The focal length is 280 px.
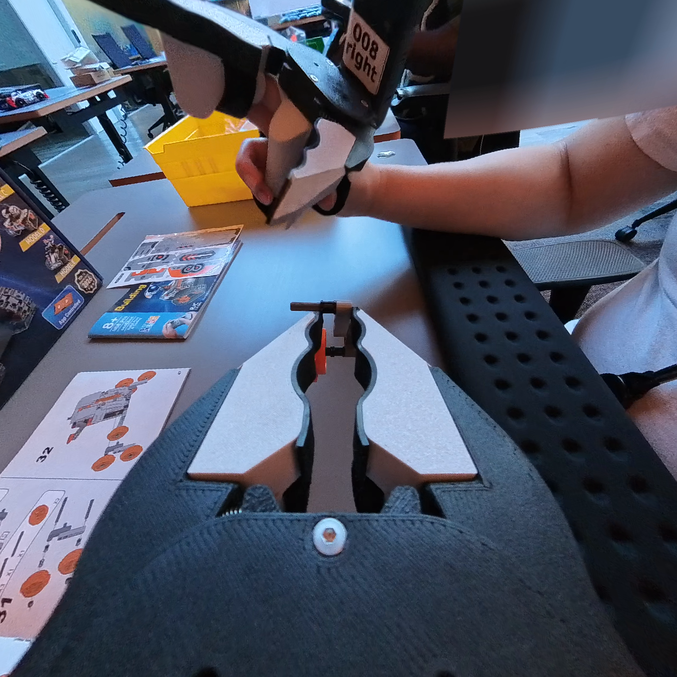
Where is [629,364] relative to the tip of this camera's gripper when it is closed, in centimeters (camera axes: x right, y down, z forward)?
(23.3, 3.5, 7.4)

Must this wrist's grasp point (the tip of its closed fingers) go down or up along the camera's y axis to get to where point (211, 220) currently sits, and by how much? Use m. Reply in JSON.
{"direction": "up", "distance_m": 0.185}

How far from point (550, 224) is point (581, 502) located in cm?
27.6

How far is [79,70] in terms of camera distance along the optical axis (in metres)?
2.112

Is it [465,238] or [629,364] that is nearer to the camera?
[629,364]

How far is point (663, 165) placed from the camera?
23.4 cm

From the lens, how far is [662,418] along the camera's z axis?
0.626 feet

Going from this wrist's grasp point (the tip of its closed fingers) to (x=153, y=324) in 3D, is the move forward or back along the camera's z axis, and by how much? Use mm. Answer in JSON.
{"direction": "forward", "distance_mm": 165}

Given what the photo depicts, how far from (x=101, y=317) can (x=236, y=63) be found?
0.307 meters

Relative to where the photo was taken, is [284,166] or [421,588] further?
[284,166]

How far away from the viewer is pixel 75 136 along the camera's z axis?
14.510ft

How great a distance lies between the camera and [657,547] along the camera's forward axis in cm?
13.6

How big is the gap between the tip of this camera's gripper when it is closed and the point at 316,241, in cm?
27.3

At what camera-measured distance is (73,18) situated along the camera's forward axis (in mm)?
4510

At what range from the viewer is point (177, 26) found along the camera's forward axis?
6.39 inches

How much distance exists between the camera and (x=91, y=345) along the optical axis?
1.047 ft

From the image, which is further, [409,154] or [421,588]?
[409,154]

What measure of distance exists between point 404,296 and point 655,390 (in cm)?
20.0

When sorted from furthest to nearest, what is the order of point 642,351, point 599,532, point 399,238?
point 399,238, point 642,351, point 599,532

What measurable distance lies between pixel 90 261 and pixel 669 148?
688 mm

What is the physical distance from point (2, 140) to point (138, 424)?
2284 mm

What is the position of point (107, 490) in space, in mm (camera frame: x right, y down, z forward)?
(-169, 111, 208)

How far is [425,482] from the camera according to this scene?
0.063 meters

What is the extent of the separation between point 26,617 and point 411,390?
264 mm

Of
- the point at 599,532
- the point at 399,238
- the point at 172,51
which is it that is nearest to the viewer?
the point at 599,532

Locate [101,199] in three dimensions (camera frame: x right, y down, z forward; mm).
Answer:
(-524, -308, 628)

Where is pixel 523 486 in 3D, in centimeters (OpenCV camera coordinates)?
(4.0, 3.2, 6.1)
